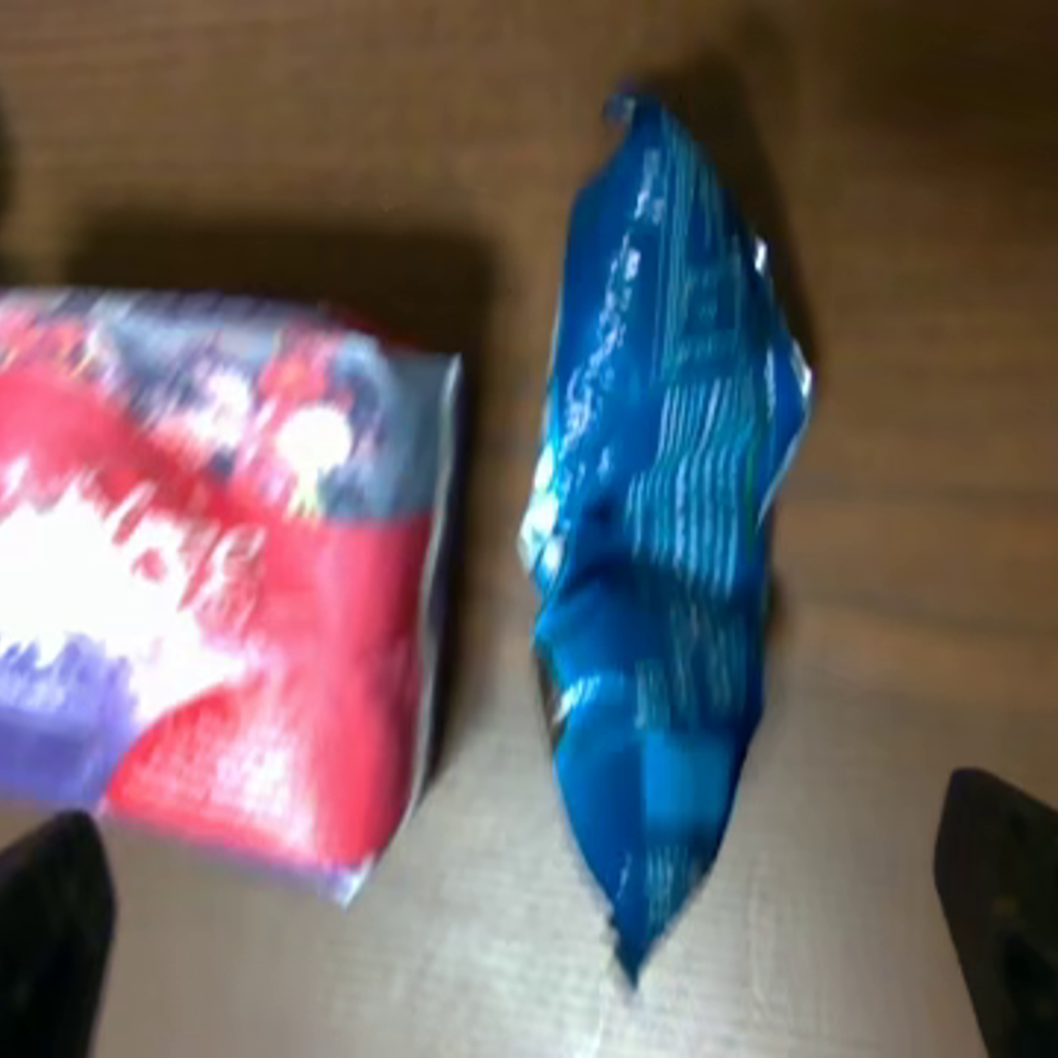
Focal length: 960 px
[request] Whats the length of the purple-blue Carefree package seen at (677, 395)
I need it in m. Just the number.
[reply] 0.141
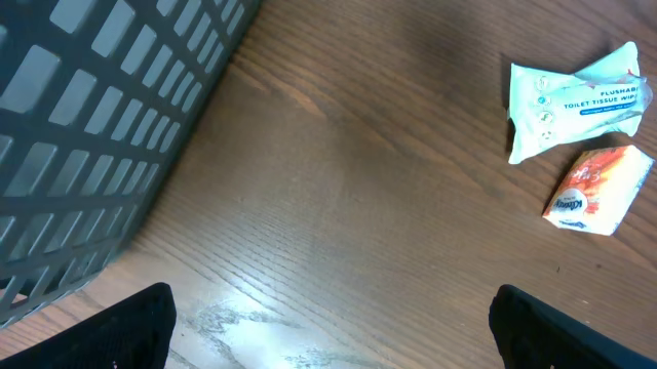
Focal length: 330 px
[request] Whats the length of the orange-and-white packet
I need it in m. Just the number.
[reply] 0.076
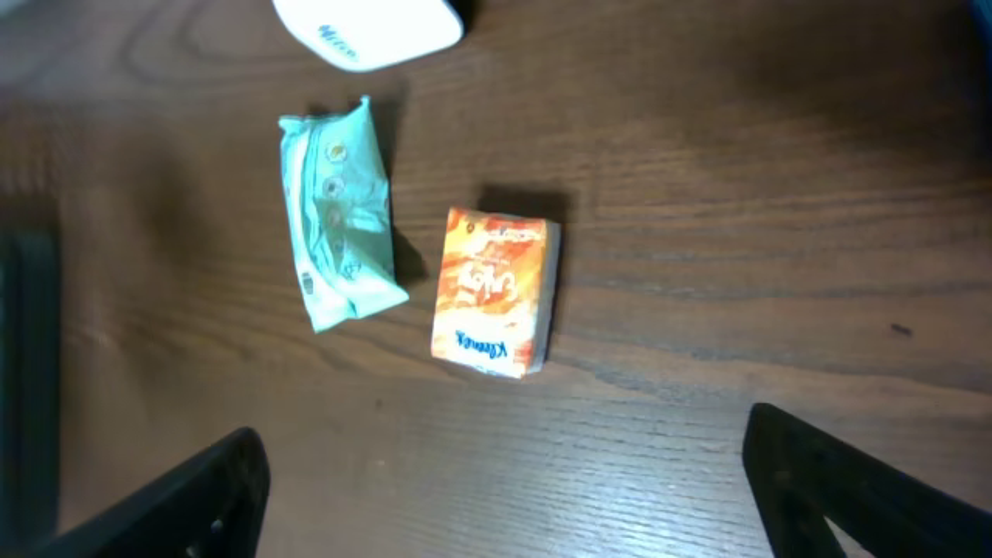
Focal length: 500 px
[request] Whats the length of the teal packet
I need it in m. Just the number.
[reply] 0.112
